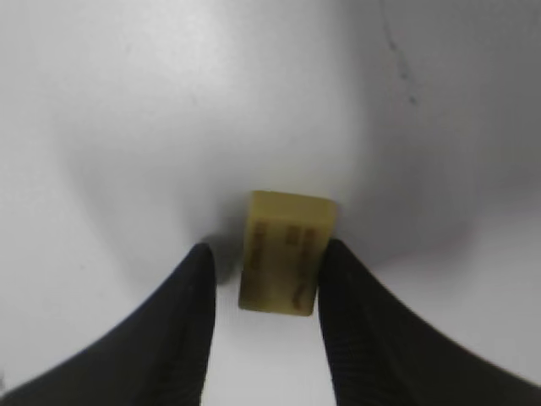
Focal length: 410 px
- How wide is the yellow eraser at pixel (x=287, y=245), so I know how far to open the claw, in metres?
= 0.020
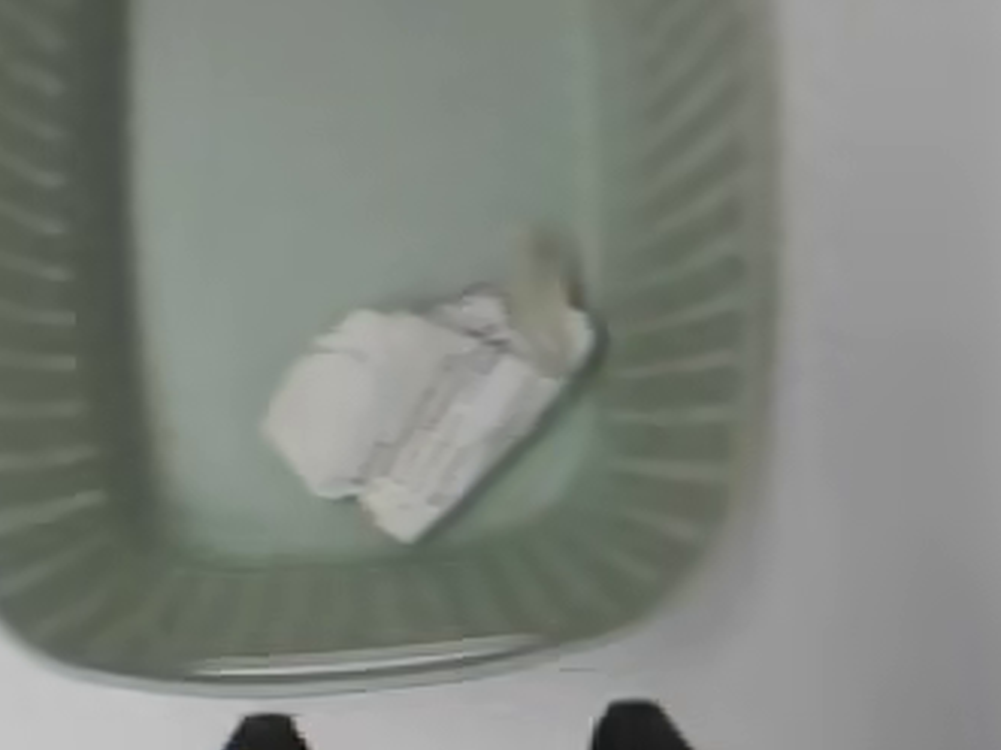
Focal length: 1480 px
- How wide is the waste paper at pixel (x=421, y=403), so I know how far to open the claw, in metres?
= 0.046
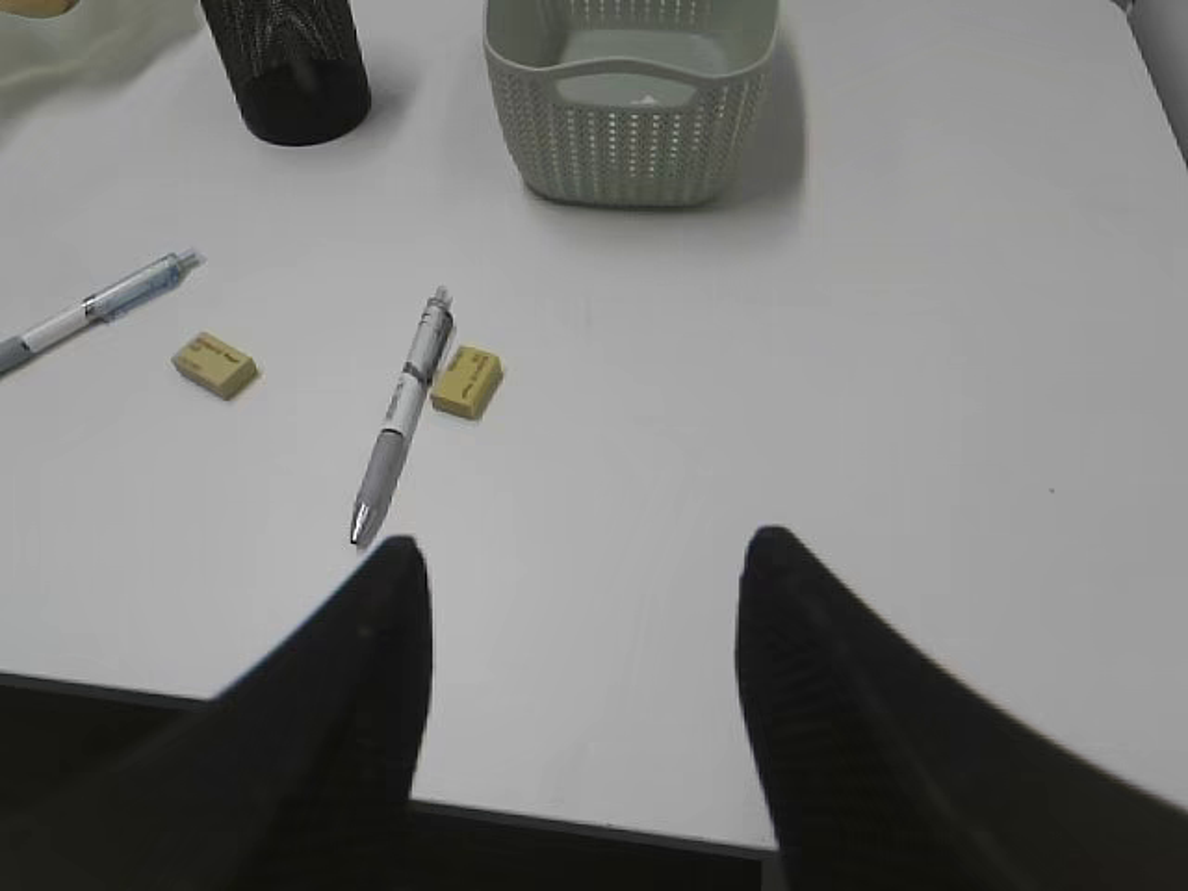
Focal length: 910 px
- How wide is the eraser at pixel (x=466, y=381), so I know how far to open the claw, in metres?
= 0.026
